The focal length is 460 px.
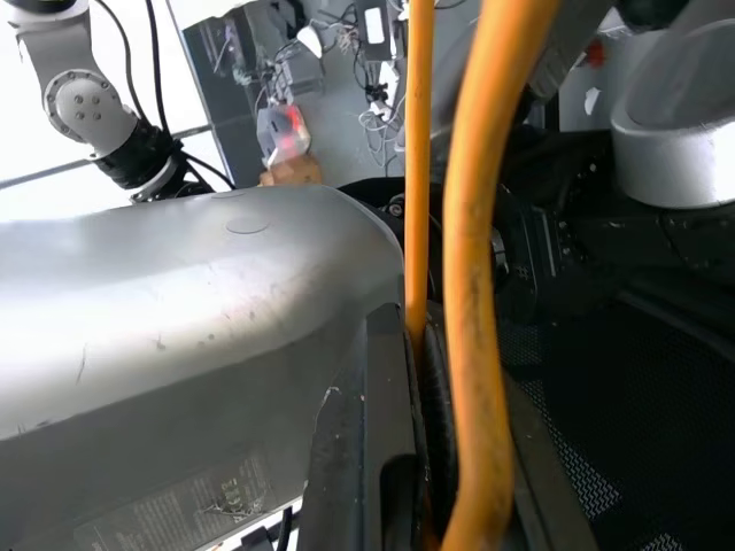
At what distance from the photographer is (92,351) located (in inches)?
5.11

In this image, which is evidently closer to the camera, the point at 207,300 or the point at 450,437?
the point at 450,437

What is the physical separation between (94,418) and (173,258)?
0.192 ft

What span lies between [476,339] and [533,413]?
17 mm

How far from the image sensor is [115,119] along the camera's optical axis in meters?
0.36

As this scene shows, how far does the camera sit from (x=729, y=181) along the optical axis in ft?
0.58

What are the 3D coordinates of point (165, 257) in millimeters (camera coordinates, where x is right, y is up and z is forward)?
(-70, 6, 162)

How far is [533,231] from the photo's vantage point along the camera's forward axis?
23.4 cm

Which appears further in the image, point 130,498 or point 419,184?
point 130,498

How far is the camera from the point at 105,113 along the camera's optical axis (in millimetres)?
358

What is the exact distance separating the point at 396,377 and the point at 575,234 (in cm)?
20.3

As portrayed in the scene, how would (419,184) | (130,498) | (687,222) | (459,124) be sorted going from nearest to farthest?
(459,124), (419,184), (130,498), (687,222)

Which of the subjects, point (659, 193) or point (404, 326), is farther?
point (659, 193)

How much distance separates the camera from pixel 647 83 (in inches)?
8.16

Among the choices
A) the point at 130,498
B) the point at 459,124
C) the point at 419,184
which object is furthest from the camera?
the point at 130,498

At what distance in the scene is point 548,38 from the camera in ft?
1.26

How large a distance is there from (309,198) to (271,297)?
8.1cm

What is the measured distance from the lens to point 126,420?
12.9cm

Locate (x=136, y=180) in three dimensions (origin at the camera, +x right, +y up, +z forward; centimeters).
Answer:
(-20.2, 8.4, 40.1)

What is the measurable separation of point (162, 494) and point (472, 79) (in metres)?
0.15

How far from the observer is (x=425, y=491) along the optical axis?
6.3cm

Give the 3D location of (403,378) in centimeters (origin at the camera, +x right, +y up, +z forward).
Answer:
(0.6, -1.6, 7.0)

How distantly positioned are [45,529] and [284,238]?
4.64 inches
